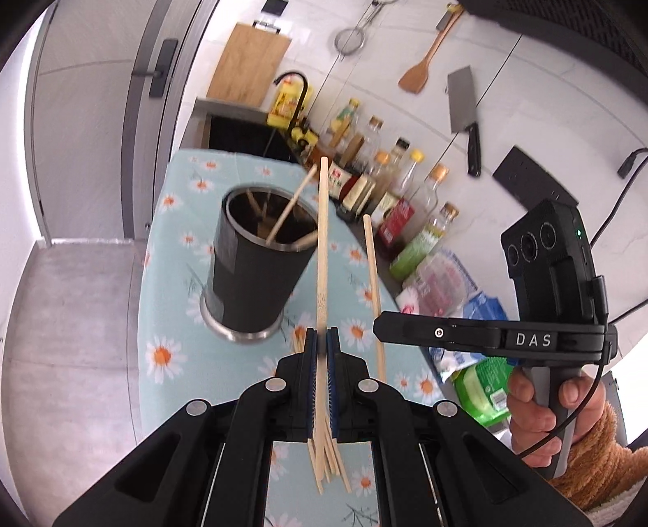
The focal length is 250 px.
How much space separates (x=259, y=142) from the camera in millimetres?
1027

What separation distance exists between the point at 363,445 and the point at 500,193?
0.495 m

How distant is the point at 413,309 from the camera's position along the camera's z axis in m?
0.455

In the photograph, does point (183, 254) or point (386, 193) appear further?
point (386, 193)

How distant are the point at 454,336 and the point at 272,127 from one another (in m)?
1.126

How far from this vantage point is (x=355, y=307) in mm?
439

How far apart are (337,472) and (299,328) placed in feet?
0.687

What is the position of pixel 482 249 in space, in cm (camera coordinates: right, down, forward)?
(31.8, -3.1, 43.8)

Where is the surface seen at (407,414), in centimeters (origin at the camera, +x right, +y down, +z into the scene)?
(2.4, 4.4, 6.2)

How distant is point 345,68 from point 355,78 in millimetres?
121

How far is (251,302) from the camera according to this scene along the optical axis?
0.260 metres

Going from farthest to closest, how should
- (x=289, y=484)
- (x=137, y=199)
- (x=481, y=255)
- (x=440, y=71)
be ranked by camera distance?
(x=137, y=199) > (x=440, y=71) > (x=481, y=255) > (x=289, y=484)

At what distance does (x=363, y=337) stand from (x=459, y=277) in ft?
0.633

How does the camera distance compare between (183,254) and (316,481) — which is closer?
(316,481)

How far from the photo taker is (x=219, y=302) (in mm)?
272

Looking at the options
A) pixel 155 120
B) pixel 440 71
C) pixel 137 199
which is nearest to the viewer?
pixel 440 71

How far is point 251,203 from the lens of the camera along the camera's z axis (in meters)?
0.273

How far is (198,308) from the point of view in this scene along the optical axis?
0.307m

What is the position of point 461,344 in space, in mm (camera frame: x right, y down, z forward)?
(75, 44, 120)

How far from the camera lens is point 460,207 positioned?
0.482m

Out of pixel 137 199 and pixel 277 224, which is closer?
pixel 277 224

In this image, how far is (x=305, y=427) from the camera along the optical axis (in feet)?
0.211

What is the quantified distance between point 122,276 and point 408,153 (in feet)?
4.851
